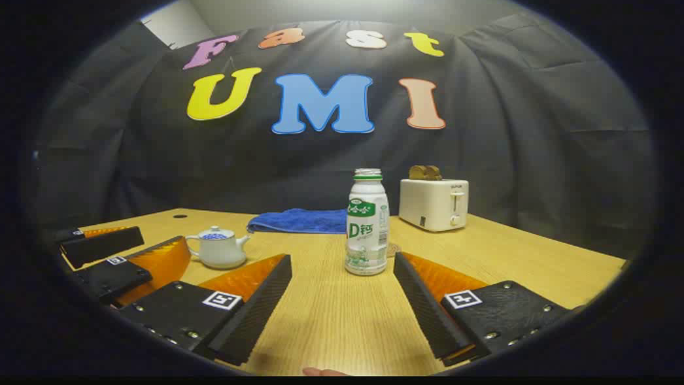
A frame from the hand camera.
distance from pixel x=341, y=255 to the white toaster at pixel x=433, y=204 is roughly 11 inches
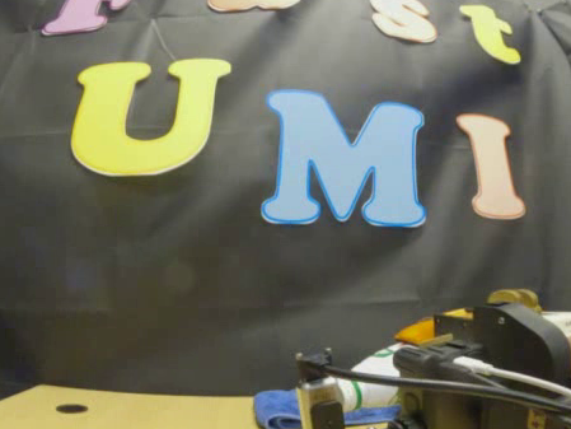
distance from the blue cloth at pixel x=285, y=413 to pixel x=270, y=358 is roughly 9 inches
